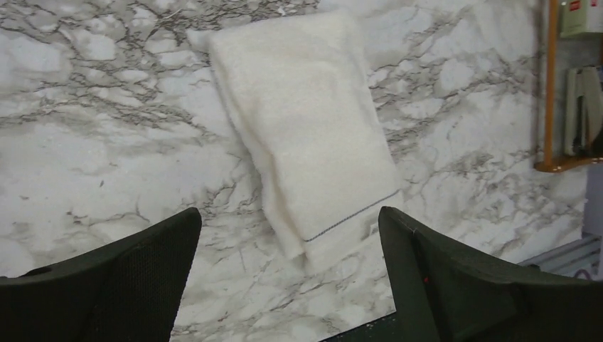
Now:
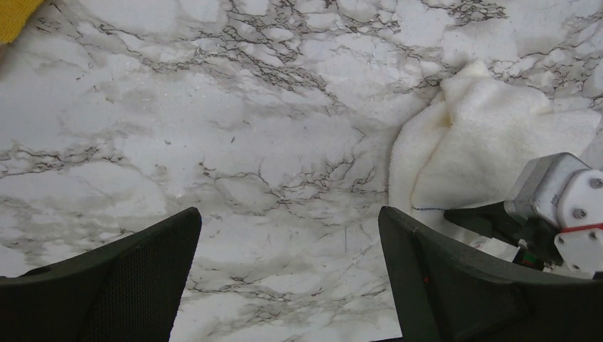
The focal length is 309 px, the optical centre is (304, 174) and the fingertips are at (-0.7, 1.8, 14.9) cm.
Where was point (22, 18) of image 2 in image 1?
out of view
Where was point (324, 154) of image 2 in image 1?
[203, 183]
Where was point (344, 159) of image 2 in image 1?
[224, 184]
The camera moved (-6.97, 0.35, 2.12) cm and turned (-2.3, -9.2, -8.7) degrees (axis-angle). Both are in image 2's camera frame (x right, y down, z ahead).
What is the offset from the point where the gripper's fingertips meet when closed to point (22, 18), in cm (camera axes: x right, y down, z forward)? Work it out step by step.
In image 1: out of view, so can't triangulate
Estimated depth ≈ 21.0 cm
Right of the camera ≈ -19.3 cm
Down from the camera ≈ -10.7 cm
From the fingertips = (right, down, depth) − fingertips = (-19.3, -10.7, 21.0) − (-0.7, 1.8, 14.9) = (-18.6, -12.5, 6.1) cm
Would closing now pinch that exact spot? no
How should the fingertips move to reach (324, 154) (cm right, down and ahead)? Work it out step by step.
In image 1: (203, 183)
Lens distortion: small
Corrected for the turn = (203, 183) rotated by (2.3, 9.2, 8.7) degrees = (256, 159)
Parallax in x = 256 − 324 = -68 px
Pixels from centre = 256 − 304 = -48 px
Depth = (focal length × move right − pixels from centre × move ahead) / parallax = (309 × (-6.97) − (-48) × 2.12) / (-68) = (-2153.73 − (-101.76)) / (-68) = -2051.97 / (-68) = 30.2 cm
Right of the camera = (x − centre x) × depth / focal length = (324 − 304) × 30.2 / 309 = 2.0 cm
Down from the camera = (y − centre y) × depth / focal length = (154 − 174) × 30.2 / 309 = -2.0 cm
From the fingertips = (right, down, depth) − fingertips = (2.0, -2.0, 30.2) − (-0.7, 1.8, 14.9) = (2.7, -3.8, 15.3) cm
Would closing now pinch that exact spot? no
